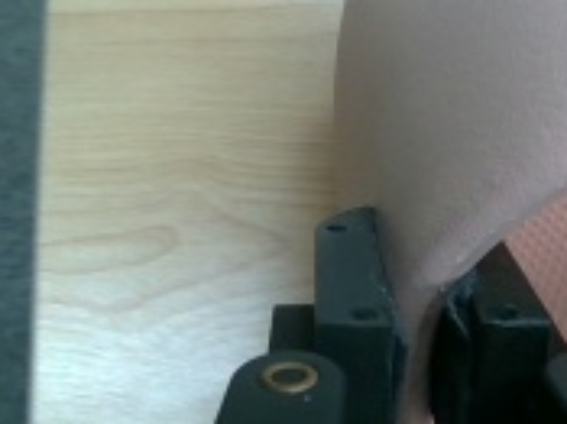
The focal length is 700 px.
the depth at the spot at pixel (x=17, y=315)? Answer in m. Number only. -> 0.84
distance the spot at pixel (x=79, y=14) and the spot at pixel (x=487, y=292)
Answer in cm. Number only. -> 14
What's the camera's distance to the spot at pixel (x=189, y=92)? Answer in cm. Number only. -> 18
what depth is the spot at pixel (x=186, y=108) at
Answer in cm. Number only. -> 18
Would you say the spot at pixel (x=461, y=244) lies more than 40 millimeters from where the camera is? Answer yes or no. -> yes
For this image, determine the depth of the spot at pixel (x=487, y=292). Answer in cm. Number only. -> 8
